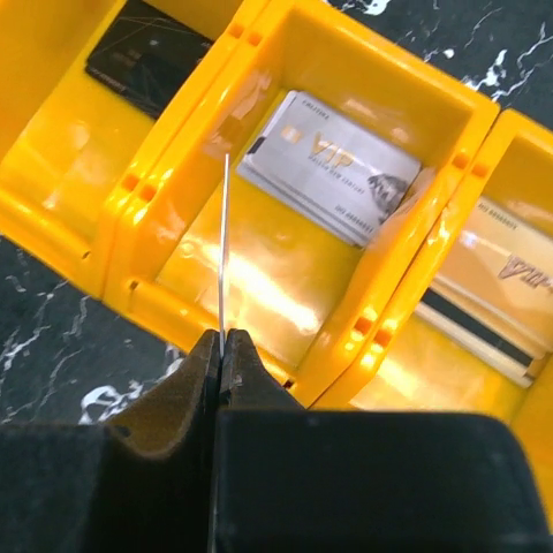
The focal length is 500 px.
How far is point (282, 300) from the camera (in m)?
0.292
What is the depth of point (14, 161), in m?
0.304
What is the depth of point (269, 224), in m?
0.298
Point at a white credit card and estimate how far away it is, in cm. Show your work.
Pixel: (335, 172)
Edges: (301, 213), (356, 125)
Span in pixels = sqrt((356 - 301)^2 + (213 - 125)^2) = 104 px
True span ≈ 6.1 cm
Depth = focal length * true span / span in pixels = 500 * 6.1 / 104 = 29.3 cm
